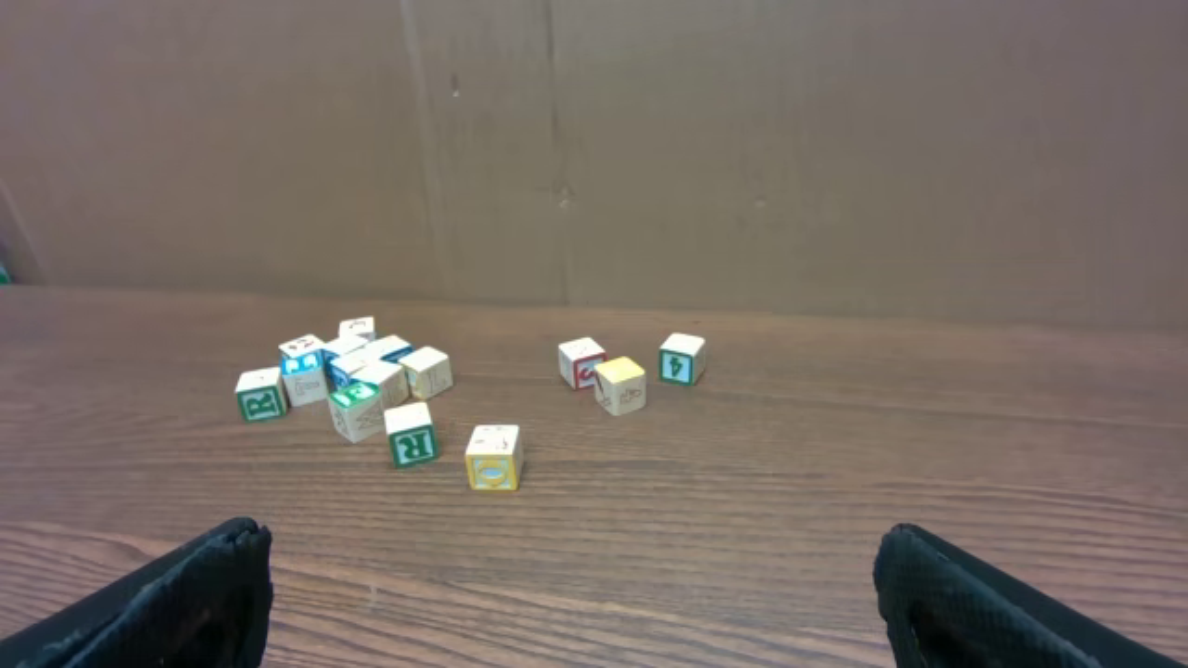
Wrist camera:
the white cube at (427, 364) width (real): 35 mm
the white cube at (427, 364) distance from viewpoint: 482 mm
